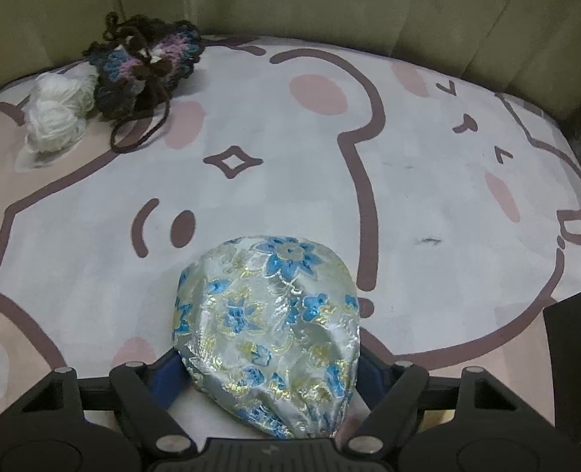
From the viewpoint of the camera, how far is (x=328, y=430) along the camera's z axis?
0.108 metres

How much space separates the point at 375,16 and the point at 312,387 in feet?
0.988

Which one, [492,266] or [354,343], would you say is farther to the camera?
[492,266]

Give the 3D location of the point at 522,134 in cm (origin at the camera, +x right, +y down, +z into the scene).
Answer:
(25.2, -11.8, 27.8)

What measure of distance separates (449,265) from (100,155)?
249mm

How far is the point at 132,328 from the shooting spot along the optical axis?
153 mm

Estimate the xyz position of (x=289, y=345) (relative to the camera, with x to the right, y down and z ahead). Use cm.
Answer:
(0.0, 4.1, 11.8)

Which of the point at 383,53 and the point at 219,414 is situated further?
the point at 383,53

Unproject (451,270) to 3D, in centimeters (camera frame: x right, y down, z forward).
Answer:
(10.6, 2.0, 19.5)

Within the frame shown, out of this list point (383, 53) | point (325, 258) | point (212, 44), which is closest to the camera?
point (325, 258)

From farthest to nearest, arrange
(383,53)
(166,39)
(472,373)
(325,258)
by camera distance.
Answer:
1. (383,53)
2. (166,39)
3. (325,258)
4. (472,373)

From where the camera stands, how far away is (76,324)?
5.86 inches

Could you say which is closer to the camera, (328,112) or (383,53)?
(328,112)

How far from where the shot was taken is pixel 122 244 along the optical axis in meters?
0.172

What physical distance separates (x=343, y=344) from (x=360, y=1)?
27.9 cm

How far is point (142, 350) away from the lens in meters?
0.149

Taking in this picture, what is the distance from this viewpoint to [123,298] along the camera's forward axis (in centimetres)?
15.9

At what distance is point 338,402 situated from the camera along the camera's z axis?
11.0 cm

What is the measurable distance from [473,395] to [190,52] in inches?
9.80

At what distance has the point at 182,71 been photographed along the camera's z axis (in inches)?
8.21

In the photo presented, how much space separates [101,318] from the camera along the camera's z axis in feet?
0.501

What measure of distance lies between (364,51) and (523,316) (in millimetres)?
273

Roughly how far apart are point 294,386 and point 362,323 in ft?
0.234
